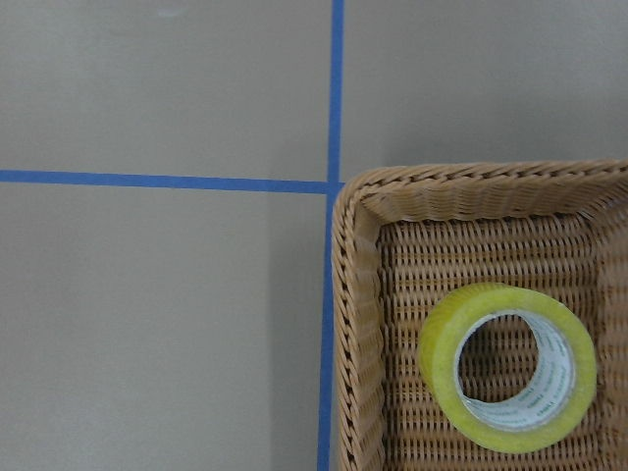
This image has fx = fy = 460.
relative depth the spot at (13, 372) wrt the spot at (566, 389): 6.5 cm
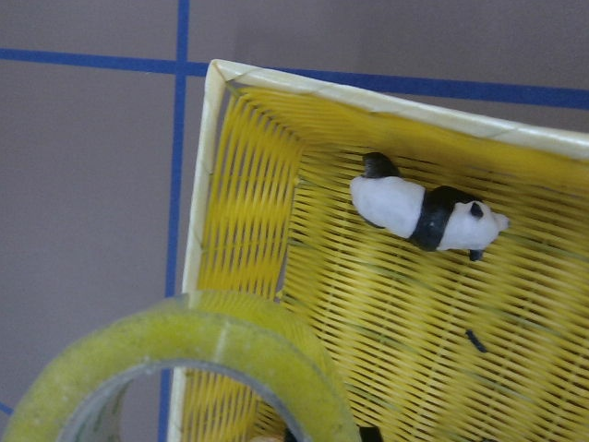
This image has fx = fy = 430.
relative depth the spot at (162, 78) wrt the spot at (563, 351): 8.8 cm
